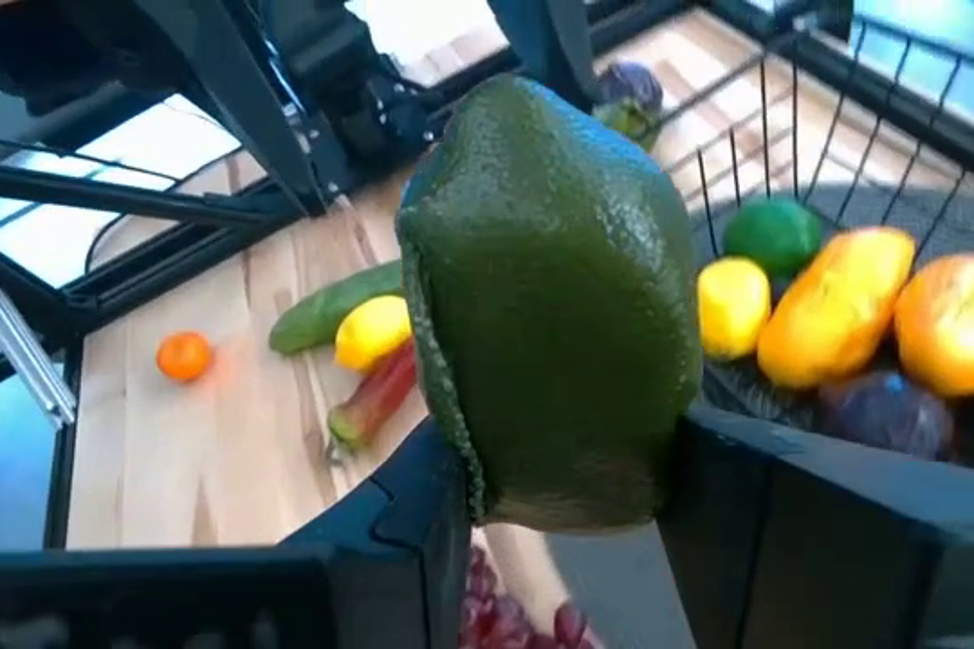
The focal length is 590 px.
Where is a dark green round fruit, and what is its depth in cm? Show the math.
Pixel: (540, 309)
Edges: (412, 317), (695, 287)
Span in the image = √((695 - 412)² + (317 - 287)²) = 285 px
Physical span ≈ 3.9 cm
Distance from the camera = focal length · physical span / span in the image = 590 · 3.9 / 285 = 8.1 cm
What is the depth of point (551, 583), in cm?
33.7
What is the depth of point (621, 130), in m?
0.455
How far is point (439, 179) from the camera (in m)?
0.080
